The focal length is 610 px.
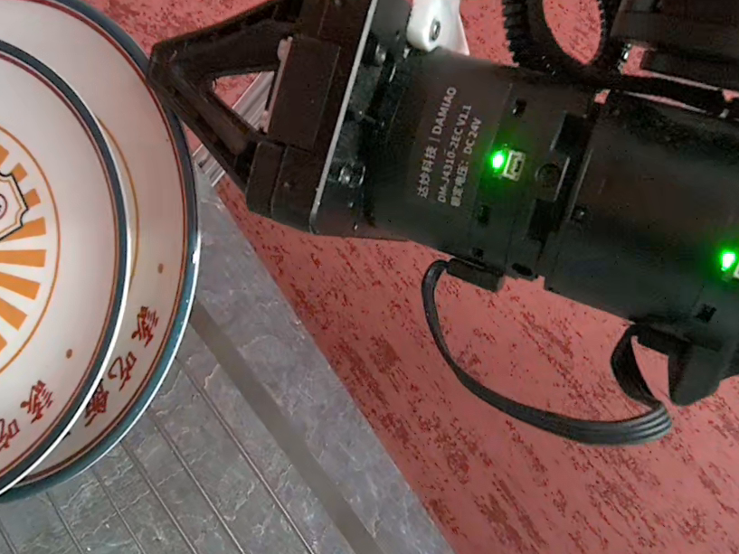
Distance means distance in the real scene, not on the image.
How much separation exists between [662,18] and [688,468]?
1.886 feet

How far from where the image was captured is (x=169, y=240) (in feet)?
0.755

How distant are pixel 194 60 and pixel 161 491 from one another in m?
0.271

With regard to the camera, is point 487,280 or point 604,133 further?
point 487,280

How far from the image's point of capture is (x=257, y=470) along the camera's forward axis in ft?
1.531

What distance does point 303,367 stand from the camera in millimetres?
631

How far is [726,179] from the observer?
0.482ft

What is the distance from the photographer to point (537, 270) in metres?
0.169

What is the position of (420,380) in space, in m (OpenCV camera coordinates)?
(0.056, 0.113, 0.720)

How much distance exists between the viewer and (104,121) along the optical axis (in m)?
0.234

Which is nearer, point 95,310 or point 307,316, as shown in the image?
point 95,310

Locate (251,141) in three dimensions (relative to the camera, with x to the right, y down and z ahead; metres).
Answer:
(-0.040, -0.042, 0.199)

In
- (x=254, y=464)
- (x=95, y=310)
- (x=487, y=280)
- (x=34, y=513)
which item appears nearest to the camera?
(x=487, y=280)

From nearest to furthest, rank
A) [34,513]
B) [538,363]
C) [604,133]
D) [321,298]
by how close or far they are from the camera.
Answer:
[604,133], [34,513], [538,363], [321,298]

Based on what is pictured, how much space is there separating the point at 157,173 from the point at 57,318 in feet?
0.214

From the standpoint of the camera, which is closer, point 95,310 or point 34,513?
point 95,310

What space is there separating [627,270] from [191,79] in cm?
15.6

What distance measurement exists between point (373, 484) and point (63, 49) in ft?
1.491

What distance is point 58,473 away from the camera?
23.0cm

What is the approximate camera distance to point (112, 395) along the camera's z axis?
9.04 inches

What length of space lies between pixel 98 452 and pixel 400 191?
0.152 m

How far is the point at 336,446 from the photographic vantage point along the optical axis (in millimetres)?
576

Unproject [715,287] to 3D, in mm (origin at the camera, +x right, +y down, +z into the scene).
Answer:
(80, 2, 148)
